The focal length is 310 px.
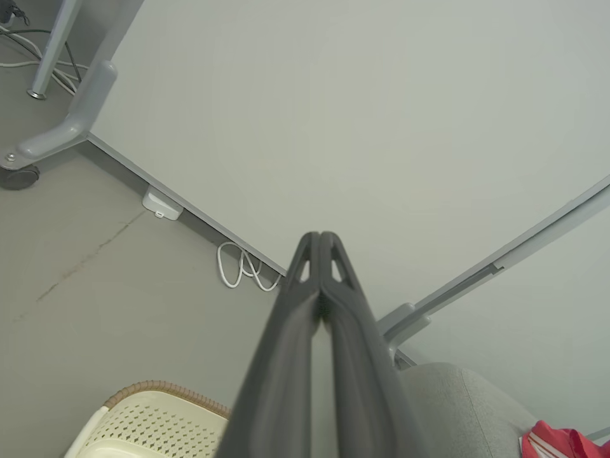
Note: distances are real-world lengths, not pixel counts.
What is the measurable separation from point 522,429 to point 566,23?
0.782m

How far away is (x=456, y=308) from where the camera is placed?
2.992 ft

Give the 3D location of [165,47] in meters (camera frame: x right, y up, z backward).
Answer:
(-0.273, 0.356, -0.607)

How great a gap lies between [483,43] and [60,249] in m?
0.884

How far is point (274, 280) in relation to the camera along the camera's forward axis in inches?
37.24

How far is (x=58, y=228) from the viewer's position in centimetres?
61.2

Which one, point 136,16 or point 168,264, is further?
point 168,264

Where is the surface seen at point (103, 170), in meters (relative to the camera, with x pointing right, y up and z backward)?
(-0.487, 0.141, -0.772)

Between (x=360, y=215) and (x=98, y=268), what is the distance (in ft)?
1.861

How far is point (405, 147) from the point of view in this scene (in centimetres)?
67.0

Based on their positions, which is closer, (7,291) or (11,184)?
(7,291)

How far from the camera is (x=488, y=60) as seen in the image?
564 millimetres

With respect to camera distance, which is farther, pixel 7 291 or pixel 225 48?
pixel 225 48

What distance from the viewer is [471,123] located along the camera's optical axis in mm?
629

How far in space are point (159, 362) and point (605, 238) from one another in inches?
42.87

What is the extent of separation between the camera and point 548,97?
1.920ft

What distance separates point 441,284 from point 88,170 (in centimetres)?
95.5

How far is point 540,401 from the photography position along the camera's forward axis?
1135mm

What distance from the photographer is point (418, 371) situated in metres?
0.669

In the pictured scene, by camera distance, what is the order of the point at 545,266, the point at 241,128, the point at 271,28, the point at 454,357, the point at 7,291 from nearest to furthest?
the point at 7,291
the point at 271,28
the point at 241,128
the point at 545,266
the point at 454,357

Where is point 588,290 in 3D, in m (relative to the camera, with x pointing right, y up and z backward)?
(0.831, -0.182, -0.832)

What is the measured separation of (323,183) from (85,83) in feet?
1.774

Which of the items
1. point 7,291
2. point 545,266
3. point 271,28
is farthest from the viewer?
point 545,266
